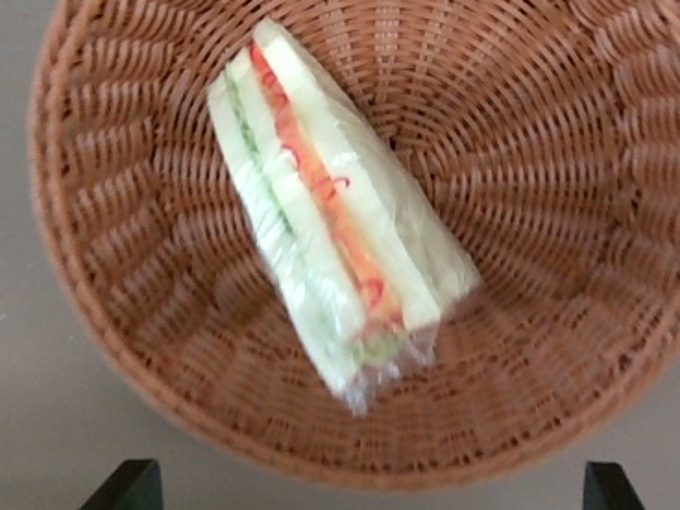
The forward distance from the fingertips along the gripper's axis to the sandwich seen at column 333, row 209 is 10 cm.
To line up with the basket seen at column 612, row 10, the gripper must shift right.
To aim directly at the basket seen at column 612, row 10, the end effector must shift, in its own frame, up.
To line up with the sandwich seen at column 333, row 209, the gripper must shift left.
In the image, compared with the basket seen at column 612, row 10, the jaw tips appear lower.
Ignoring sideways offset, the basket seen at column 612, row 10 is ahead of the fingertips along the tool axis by 15 cm.
